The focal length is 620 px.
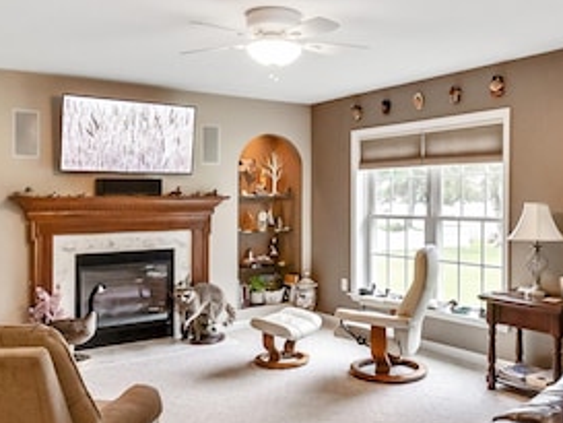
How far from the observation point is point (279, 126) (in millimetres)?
6717

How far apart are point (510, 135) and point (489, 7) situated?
5.04 ft

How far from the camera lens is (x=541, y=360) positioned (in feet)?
14.6

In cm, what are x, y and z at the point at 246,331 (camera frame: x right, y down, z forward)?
(-32, 120, 627)

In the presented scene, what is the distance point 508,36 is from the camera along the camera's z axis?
3.95 m

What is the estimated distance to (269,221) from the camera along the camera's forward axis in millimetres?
6997

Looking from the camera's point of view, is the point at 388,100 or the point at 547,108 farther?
the point at 388,100

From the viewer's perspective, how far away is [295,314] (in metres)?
5.24

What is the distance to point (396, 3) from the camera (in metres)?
3.33

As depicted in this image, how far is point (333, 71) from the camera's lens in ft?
16.7

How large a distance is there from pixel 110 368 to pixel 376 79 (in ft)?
10.8

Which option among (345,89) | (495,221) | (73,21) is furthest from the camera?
(345,89)

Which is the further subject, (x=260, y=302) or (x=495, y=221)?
(x=260, y=302)

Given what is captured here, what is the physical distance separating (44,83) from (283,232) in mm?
2858

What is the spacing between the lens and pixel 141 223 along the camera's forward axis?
5949 mm

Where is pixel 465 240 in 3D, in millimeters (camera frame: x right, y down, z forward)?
(1616, 252, 5244)

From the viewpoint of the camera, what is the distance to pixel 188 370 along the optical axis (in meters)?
5.01

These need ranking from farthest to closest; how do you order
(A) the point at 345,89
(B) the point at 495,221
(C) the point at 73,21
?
1. (A) the point at 345,89
2. (B) the point at 495,221
3. (C) the point at 73,21

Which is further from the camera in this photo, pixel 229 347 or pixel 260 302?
pixel 260 302

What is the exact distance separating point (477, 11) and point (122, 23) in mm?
2126

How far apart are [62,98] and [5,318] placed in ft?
6.26

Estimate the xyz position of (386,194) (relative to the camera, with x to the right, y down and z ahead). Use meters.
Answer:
(1.07, -0.16, 6.07)

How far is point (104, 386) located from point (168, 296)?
1.56 metres
